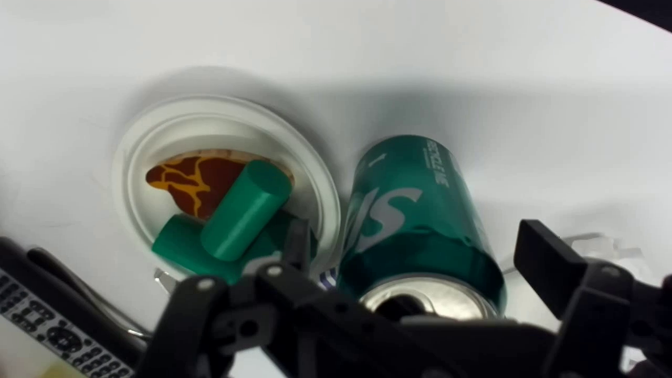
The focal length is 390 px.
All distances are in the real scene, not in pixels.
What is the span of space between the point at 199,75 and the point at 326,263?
141mm

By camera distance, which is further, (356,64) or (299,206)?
(299,206)

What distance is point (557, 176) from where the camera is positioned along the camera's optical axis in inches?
9.25

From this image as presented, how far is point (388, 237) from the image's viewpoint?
14.1cm

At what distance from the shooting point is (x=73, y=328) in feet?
1.016

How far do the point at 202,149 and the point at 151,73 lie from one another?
0.170 ft

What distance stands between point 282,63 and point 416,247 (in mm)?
137

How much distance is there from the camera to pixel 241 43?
0.703 ft

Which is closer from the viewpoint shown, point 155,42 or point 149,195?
point 155,42

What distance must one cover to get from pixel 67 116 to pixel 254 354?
0.745 feet

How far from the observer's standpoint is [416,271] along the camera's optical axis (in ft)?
0.420

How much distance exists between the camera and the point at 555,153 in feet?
0.749

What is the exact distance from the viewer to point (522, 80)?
8.30 inches

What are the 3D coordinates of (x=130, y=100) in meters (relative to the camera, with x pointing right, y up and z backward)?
(-0.128, 0.056, -0.236)

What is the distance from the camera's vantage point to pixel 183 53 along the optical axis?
21.9 cm

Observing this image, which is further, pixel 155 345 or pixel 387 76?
pixel 387 76

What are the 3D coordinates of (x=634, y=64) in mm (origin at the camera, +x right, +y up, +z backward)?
(155, 67, -203)
